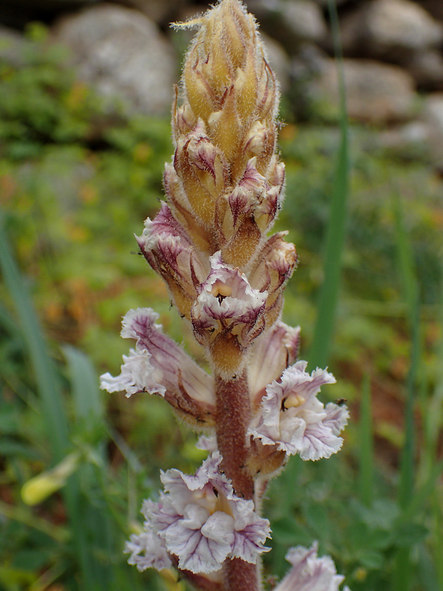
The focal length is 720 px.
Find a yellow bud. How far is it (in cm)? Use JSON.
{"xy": [49, 480], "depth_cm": 21.0}
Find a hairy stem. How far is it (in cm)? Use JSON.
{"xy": [234, 432], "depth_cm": 15.4}
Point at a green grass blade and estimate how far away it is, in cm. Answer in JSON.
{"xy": [415, 354], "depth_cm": 19.6}
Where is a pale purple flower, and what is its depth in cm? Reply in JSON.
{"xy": [205, 519], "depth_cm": 14.9}
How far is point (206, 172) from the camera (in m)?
0.147
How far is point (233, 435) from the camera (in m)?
0.154
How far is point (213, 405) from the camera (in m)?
0.157
